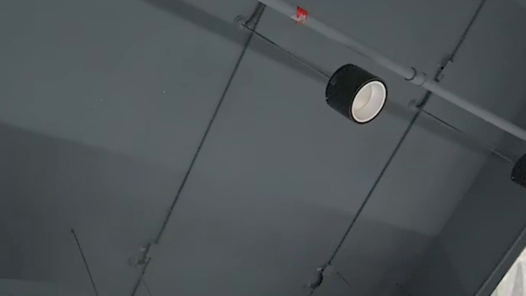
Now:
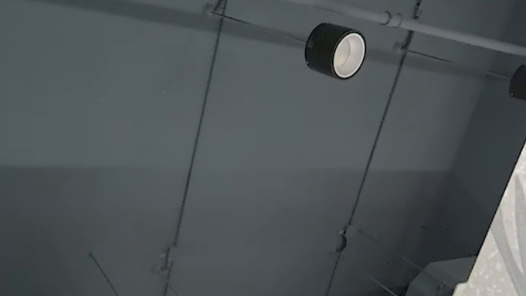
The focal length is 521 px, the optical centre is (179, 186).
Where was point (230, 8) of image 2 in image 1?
[262, 25]
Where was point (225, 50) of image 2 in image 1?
[248, 65]
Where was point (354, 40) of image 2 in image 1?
[377, 88]
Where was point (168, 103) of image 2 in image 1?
[181, 103]
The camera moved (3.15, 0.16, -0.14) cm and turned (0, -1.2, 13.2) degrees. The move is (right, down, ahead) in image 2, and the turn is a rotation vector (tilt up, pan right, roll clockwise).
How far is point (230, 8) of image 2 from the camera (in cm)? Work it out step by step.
Same point in image 1: (262, 25)
Lens distortion: small, but non-square pixels can throw off triangulation
Depth by eye ≈ 268.7 cm
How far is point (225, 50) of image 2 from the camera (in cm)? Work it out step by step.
Same point in image 1: (248, 65)
Lens distortion: small, but non-square pixels can throw off triangulation
Depth by eye ≈ 276.9 cm
